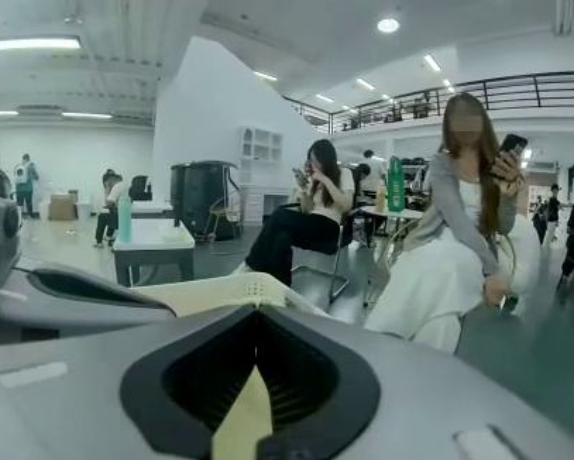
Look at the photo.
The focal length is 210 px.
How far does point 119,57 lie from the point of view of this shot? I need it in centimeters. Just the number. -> 183.5
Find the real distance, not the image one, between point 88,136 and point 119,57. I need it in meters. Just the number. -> 2.858
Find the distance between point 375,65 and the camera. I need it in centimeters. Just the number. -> 488.8
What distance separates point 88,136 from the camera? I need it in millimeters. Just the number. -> 3423
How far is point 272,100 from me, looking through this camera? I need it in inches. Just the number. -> 154.9
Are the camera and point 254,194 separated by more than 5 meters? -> no
